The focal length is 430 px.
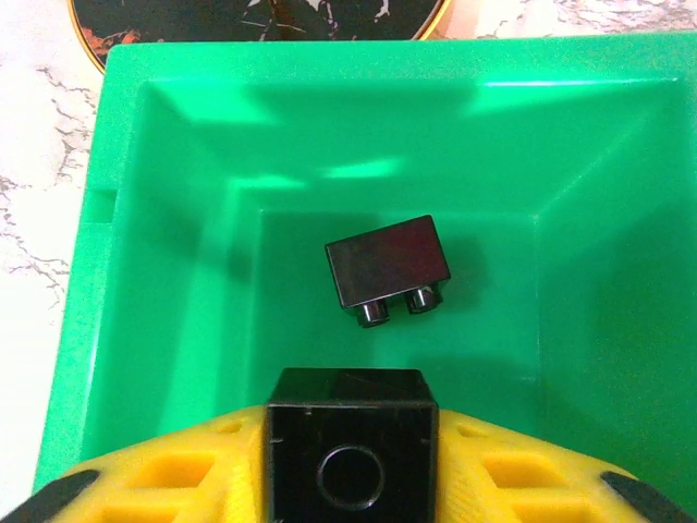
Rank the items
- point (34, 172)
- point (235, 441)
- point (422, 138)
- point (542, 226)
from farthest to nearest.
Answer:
1. point (34, 172)
2. point (542, 226)
3. point (422, 138)
4. point (235, 441)

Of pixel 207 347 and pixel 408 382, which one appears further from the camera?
pixel 207 347

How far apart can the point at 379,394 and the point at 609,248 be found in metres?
0.064

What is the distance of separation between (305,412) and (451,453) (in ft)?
0.084

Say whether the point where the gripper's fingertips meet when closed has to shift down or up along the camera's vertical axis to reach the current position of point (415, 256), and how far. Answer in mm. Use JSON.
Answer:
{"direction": "up", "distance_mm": 38}

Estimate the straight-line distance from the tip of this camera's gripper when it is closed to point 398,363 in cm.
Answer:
5.3

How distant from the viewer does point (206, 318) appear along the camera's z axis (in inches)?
4.51

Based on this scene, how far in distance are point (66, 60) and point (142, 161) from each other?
144 millimetres

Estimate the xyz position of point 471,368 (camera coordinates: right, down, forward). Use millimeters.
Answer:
(41, 34, 141)

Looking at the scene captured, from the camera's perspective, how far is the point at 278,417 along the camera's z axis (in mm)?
75

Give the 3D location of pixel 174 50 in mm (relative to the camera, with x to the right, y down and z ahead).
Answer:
(-35, -43, 85)

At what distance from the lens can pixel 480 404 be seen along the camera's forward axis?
139 millimetres

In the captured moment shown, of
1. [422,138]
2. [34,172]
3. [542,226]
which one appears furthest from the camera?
[34,172]

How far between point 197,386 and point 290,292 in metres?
0.050

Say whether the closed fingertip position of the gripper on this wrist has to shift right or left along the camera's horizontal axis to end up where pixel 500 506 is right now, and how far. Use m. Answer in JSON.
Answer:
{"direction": "right", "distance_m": 0.019}

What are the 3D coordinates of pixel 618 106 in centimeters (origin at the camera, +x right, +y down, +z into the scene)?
(5.2, -3.1, 8.2)

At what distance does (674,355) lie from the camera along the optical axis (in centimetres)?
7.5

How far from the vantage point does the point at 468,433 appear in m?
0.078

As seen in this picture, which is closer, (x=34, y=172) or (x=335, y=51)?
(x=335, y=51)

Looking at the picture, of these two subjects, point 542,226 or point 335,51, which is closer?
point 335,51

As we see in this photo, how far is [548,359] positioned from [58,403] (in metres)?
0.127

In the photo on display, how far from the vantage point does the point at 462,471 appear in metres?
0.066

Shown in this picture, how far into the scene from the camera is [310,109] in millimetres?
90

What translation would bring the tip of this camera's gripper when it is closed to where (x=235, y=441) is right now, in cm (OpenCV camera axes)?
(-2.0, -0.6, -2.0)

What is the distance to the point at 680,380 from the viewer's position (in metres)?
0.073

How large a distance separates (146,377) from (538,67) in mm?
98

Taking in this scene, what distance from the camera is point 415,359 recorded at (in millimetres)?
144
